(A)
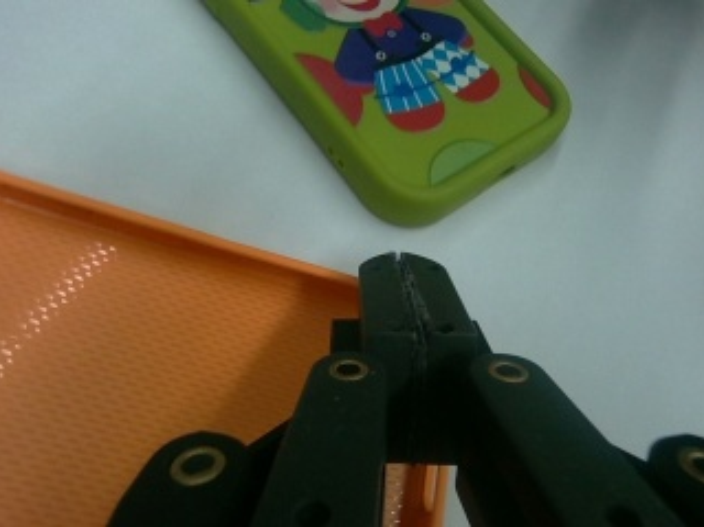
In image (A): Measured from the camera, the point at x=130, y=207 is 11 centimetres away.
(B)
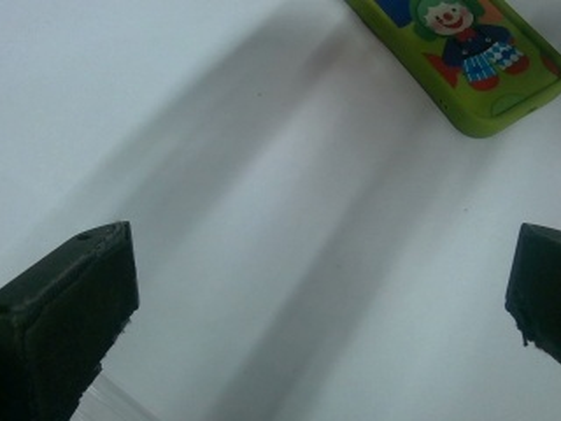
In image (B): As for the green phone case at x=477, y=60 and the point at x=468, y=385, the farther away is the green phone case at x=477, y=60.
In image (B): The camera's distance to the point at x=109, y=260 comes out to 8 centimetres.
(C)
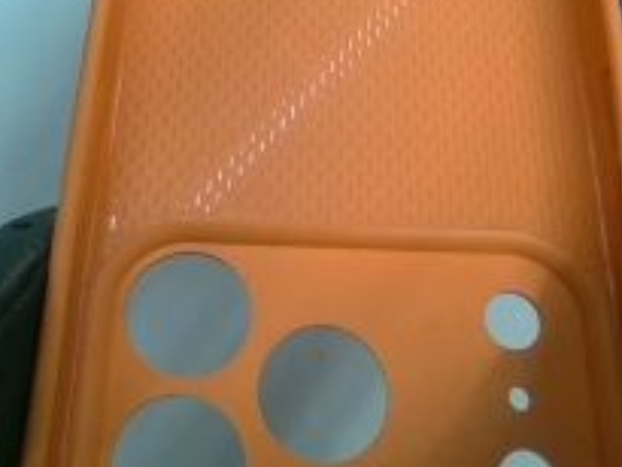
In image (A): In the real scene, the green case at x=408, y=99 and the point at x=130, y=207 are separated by 8 centimetres, point to point.
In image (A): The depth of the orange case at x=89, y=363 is 10 centimetres.
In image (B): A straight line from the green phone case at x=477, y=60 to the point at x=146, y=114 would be 19 centimetres long.
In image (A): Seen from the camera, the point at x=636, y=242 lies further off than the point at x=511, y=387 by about 8 centimetres.
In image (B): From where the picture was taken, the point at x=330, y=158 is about 20 centimetres away.
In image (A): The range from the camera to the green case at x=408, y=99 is 13 centimetres.
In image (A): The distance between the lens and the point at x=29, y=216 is 11 centimetres.
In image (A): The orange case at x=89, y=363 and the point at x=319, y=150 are 8 centimetres apart.
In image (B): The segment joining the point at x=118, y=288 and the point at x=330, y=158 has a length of 14 centimetres.
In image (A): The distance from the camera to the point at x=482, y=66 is 14 centimetres.
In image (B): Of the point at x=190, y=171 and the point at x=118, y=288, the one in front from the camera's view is the point at x=118, y=288.
